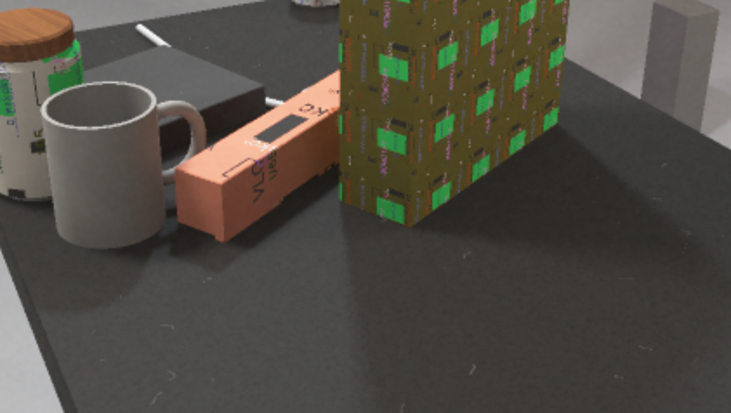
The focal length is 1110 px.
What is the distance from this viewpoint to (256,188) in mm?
734

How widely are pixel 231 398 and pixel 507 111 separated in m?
0.325

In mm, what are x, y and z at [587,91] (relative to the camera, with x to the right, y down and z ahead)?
(183, -96, 938)

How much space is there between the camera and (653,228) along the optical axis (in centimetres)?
74.6

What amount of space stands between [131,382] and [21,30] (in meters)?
0.267

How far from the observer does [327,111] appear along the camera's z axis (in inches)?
31.20

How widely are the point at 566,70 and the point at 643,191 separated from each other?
217mm

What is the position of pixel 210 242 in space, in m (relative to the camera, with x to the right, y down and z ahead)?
(-0.100, 0.023, 0.722)

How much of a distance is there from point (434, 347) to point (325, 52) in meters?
0.445

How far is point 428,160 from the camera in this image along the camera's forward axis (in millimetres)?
732

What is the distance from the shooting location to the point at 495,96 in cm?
78.3

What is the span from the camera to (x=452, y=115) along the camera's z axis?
2.429 ft

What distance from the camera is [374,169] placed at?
2.421 feet

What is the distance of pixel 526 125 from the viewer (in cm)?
83.8

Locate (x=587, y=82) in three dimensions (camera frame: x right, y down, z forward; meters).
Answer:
(0.186, -0.105, 0.954)

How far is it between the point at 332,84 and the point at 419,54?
16.3 centimetres

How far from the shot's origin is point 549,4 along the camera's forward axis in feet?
2.649
